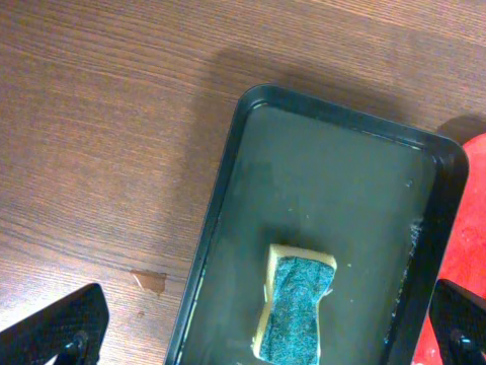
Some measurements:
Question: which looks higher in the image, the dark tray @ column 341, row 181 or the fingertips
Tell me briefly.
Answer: The dark tray @ column 341, row 181 is higher in the image.

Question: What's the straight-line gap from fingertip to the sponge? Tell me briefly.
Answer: My estimate: 176 millimeters.

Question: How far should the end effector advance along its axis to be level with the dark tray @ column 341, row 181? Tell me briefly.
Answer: Still 191 millimeters.

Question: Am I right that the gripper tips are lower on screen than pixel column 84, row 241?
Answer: Yes.

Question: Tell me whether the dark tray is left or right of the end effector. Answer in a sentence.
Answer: Pretty sure it's right.

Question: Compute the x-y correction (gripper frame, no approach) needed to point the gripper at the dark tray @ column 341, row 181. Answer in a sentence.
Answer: The gripper should go 62 millimeters right and 55 millimeters down.

